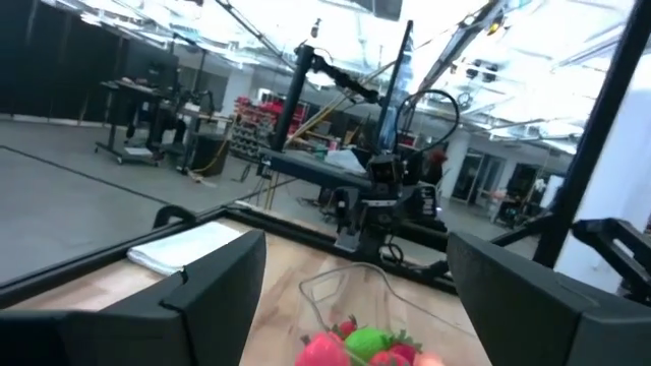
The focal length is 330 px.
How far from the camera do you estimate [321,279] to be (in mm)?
521

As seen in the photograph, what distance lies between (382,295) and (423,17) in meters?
3.88

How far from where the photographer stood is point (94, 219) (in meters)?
2.39

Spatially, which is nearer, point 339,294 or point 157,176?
point 339,294

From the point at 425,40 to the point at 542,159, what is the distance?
7.428 ft

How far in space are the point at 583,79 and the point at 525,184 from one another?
4.887 feet

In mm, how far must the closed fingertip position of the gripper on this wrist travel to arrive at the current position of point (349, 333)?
346

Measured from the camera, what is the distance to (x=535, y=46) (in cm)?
409.2

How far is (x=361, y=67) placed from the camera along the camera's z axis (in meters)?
4.45

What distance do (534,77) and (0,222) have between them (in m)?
5.48

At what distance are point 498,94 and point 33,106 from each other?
19.698ft

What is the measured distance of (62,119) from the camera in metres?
4.33

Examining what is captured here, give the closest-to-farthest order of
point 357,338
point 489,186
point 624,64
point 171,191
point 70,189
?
point 357,338 → point 624,64 → point 70,189 → point 171,191 → point 489,186

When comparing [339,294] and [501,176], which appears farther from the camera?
[501,176]

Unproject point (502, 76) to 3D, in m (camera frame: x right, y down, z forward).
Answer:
(2.321, -1.457, 4.344)

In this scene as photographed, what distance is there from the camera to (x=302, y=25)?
176.98 inches

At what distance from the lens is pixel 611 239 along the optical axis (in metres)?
0.86

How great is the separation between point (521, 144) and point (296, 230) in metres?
4.49

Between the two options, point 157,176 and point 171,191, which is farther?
point 157,176

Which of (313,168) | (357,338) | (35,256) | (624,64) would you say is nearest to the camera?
(357,338)

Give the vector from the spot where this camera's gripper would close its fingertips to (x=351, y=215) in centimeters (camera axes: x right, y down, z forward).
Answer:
(3.9, 4.2, 59.8)

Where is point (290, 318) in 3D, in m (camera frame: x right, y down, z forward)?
(-0.052, 0.183, 0.454)

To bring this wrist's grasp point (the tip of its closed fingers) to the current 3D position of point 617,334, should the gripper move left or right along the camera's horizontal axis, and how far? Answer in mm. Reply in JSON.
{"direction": "right", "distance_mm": 35}

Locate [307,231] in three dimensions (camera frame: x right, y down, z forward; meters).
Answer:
(-0.056, 0.121, 0.892)

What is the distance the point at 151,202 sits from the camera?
2.92 m

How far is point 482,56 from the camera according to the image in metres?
4.34

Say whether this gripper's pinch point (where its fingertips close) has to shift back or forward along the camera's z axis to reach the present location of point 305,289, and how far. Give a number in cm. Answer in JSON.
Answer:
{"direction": "forward", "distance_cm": 37.2}
